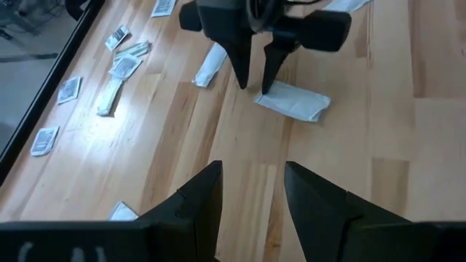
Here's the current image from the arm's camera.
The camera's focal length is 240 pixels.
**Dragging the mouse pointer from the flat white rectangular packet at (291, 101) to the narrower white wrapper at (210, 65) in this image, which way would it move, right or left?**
Left

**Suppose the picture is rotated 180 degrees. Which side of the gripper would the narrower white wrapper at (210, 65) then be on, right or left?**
Right

